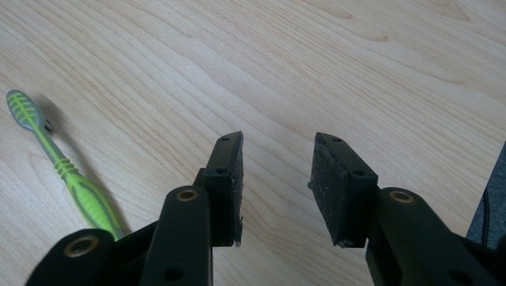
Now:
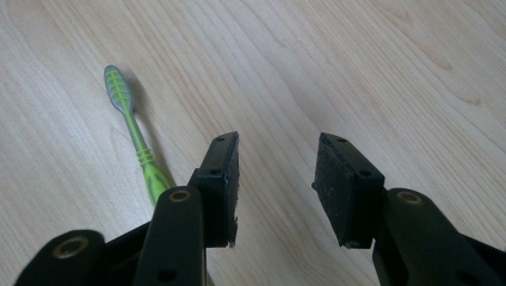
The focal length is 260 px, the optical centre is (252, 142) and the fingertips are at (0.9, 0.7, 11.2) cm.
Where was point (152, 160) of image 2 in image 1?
[73, 168]
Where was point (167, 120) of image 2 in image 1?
[89, 132]
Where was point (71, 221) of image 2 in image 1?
out of view
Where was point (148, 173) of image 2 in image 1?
[70, 182]
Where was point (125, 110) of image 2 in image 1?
[34, 126]
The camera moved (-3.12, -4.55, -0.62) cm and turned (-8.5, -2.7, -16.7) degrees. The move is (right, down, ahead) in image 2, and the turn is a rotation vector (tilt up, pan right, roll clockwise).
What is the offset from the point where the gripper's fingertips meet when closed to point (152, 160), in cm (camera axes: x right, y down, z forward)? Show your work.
Same point in image 1: (73, 168)
Lens distortion: small
Without the rotation = (73, 168) rotated by (8.5, 2.7, 16.7) degrees = (94, 80)
Disparity in y = 80 − 160 = -80 px
Pixels from centre = 80 − 142 = -62 px
Depth = (focal length × move down − pixels from centre × move ahead) / disparity = (260 × (-4.55) − (-62) × (-0.62)) / (-80) = (-1183 − 38.44) / (-80) = -1221.44 / (-80) = 15.3 cm
Right of the camera = (x − centre x) × depth / focal length = (152 − 252) × 15.3 / 260 = -5.9 cm
Down from the camera = (y − centre y) × depth / focal length = (160 − 142) × 15.3 / 260 = 1.1 cm
Offset = (right, down, depth) − fingertips = (-5.9, 1.1, 15.3) − (0.9, 0.7, 11.2) = (-6.8, 0.4, 4.1) cm
Between the fingers? no
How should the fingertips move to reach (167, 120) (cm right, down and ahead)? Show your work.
Same point in image 1: (89, 132)
Lens distortion: small
Without the rotation = (89, 132) rotated by (8.5, 2.7, 16.7) degrees = (116, 49)
Disparity in y = 49 − 120 = -71 px
Pixels from centre = 49 − 142 = -93 px
Depth = (focal length × move down − pixels from centre × move ahead) / disparity = (260 × (-4.55) − (-93) × (-0.62)) / (-71) = (-1183 − 57.66) / (-71) = -1240.66 / (-71) = 17.5 cm
Right of the camera = (x − centre x) × depth / focal length = (167 − 252) × 17.5 / 260 = -5.7 cm
Down from the camera = (y − centre y) × depth / focal length = (120 − 142) × 17.5 / 260 = -1.5 cm
Offset = (right, down, depth) − fingertips = (-5.7, -1.5, 17.5) − (0.9, 0.7, 11.2) = (-6.6, -2.2, 6.3) cm
Between the fingers? no
